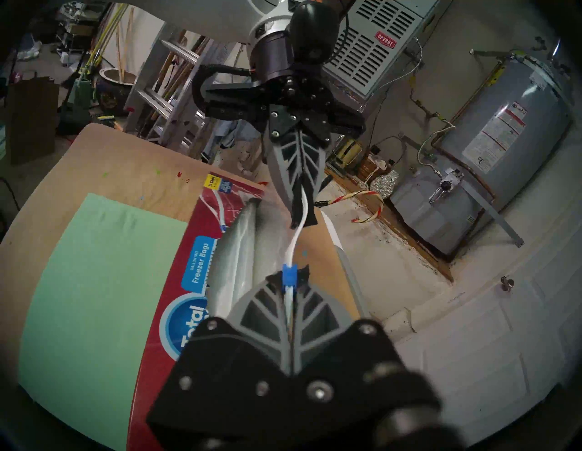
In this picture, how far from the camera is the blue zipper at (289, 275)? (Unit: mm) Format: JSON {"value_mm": 116}
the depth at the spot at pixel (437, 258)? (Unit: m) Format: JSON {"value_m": 1.376}
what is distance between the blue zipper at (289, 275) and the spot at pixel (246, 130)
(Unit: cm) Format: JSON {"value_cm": 117.6}
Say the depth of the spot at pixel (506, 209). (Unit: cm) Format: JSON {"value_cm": 120.2}
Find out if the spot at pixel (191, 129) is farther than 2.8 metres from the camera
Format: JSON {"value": false}
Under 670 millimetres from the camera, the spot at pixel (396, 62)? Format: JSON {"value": false}
